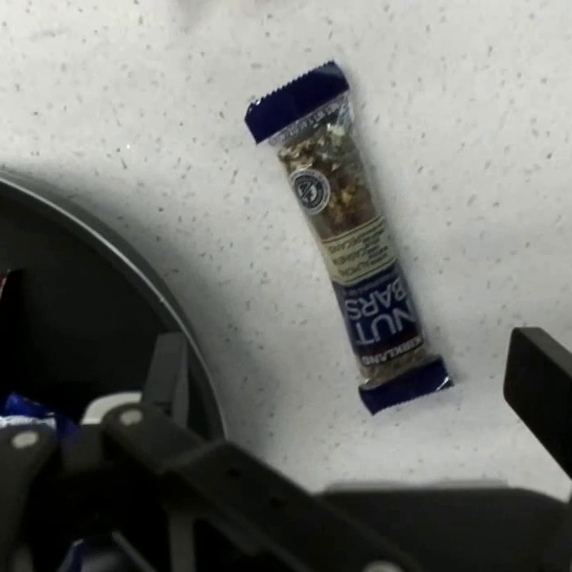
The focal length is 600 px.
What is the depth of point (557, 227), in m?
0.285
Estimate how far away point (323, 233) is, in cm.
26.6
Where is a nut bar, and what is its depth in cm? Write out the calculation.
Location: (352, 246)
Edges: (288, 82), (420, 396)
Size in the image = √((420 − 288)² + (396 − 82)²) = 341 px
Physical size ≈ 16.5 cm
Depth = focal length × physical size / size in the image = 600 × 16.5 / 341 = 29.0 cm
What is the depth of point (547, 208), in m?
0.282
